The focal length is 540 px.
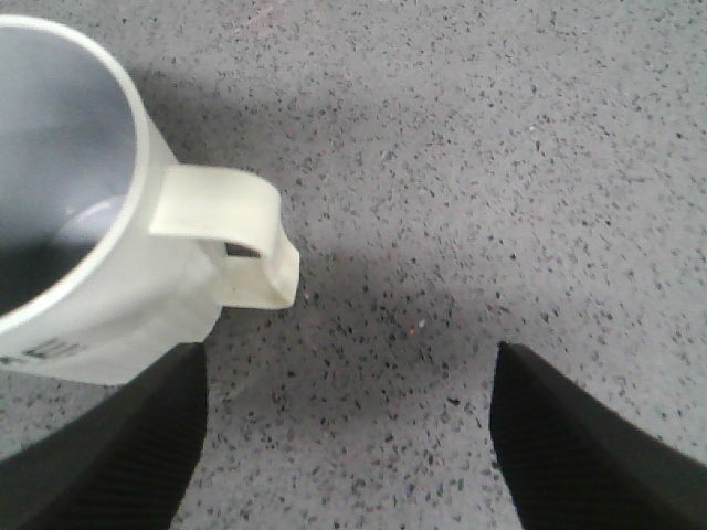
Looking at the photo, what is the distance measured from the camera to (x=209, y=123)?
0.771 feet

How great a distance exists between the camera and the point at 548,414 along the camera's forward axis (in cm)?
8.2

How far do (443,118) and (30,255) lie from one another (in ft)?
0.575

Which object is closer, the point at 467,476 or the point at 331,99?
the point at 467,476

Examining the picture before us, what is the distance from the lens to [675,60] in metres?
0.242

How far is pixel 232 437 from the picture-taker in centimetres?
19.1

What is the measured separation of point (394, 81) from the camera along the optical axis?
0.790 feet

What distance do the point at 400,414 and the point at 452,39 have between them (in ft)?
0.544

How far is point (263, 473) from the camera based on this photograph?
0.188 meters

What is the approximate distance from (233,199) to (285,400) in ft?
0.302

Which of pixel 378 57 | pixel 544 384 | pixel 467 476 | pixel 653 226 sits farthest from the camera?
pixel 378 57

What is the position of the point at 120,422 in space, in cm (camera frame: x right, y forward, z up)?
(-3.6, 8.6, -2.7)

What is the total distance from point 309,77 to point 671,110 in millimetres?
156

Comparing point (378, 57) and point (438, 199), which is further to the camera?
point (378, 57)

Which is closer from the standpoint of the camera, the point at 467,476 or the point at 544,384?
the point at 544,384

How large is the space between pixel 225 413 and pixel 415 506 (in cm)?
9.9

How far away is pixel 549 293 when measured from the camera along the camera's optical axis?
209 millimetres

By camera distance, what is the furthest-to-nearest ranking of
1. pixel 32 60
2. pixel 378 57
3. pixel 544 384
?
pixel 378 57 → pixel 32 60 → pixel 544 384

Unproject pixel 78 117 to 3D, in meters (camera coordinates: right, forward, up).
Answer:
(-0.082, 0.165, 0.041)

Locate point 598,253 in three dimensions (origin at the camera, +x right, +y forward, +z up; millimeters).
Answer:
(97, 214, 0)

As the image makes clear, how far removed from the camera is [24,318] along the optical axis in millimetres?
111

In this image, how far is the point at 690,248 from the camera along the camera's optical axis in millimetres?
215

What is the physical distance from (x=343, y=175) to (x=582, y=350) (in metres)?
0.114
